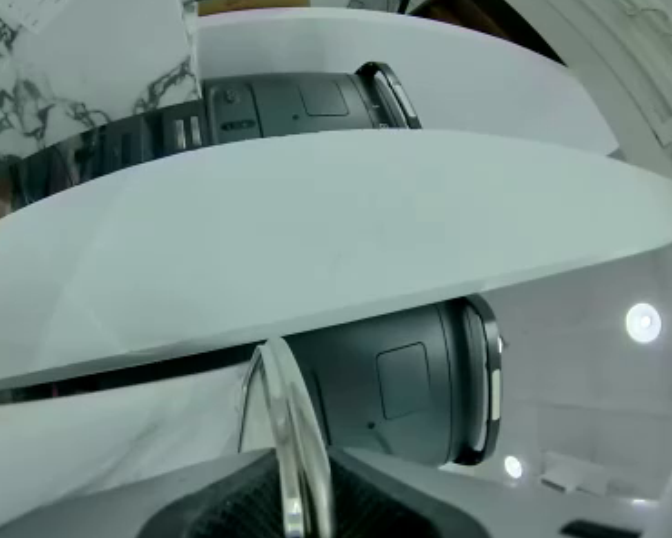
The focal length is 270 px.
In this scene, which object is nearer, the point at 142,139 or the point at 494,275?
the point at 494,275

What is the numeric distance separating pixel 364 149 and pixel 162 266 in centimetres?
26.3

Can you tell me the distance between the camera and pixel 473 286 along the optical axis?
31.6 cm

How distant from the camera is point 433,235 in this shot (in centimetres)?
31.2

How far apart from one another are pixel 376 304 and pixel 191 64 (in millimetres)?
347

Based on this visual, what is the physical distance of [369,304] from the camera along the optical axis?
0.274 m

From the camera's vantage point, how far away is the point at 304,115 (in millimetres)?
705

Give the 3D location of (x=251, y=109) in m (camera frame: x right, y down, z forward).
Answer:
(-0.213, -0.431, 0.673)

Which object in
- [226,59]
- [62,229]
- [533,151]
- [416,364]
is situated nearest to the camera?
[62,229]

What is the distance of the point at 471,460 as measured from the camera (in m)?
0.599

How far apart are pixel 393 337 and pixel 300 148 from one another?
16.80 inches

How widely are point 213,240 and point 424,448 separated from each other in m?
0.653

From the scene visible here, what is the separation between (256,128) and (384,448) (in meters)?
0.838

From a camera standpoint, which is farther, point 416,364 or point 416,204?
point 416,364

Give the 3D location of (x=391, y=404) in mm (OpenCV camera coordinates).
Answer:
(127, 292, 551)

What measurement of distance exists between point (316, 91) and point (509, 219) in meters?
0.651

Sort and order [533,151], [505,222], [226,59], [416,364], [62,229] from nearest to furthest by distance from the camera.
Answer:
[62,229] < [505,222] < [533,151] < [416,364] < [226,59]

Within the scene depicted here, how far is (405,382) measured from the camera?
56.6 centimetres

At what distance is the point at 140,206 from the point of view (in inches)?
9.89

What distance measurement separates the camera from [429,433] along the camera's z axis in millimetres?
575

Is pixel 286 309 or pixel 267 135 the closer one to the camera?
pixel 286 309

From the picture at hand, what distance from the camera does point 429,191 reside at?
33.1 cm

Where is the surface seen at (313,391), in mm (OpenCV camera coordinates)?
(-43, 247, 515)
